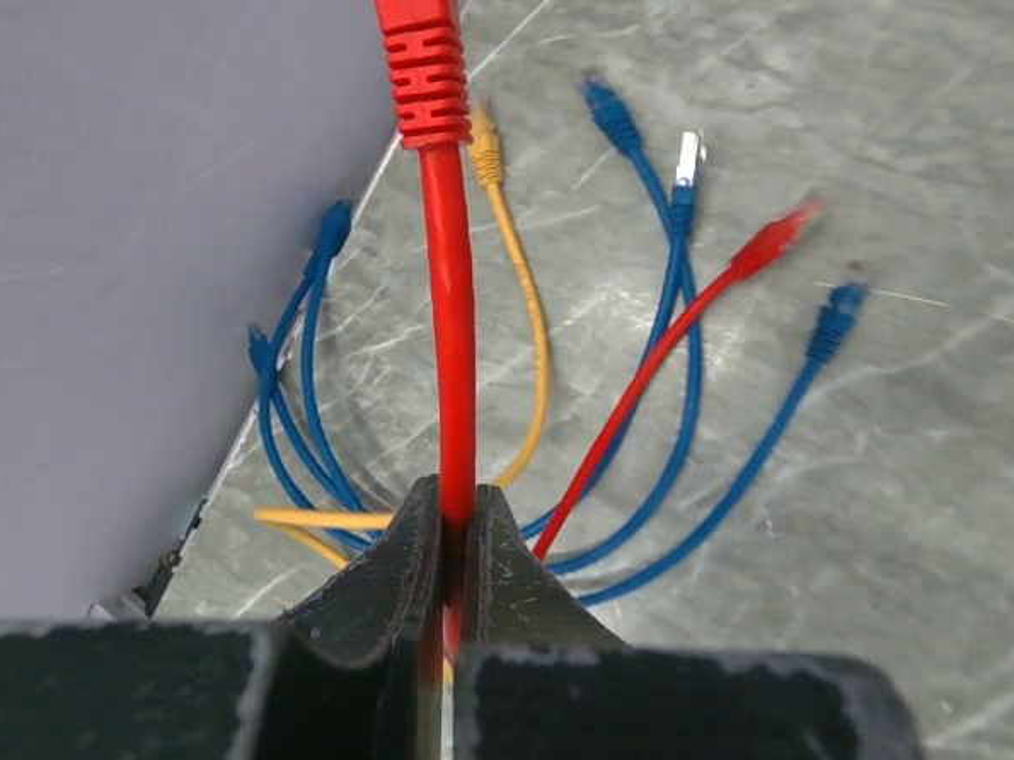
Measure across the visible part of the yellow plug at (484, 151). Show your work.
True size: about 4.2 cm
Endpoints: (480, 102), (488, 187)
Size in the image = sqrt((488 - 480)^2 + (187 - 102)^2) = 85 px
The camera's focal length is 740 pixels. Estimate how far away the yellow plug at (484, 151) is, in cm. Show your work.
Distance from the camera = focal length * true size / size in the image = 740 * 4.2 / 85 = 36.6 cm
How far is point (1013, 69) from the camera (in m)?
0.282
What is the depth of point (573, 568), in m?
0.344
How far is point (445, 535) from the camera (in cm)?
11.4
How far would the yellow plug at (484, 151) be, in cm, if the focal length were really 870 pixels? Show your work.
Distance from the camera = focal length * true size / size in the image = 870 * 4.2 / 85 = 43.0 cm
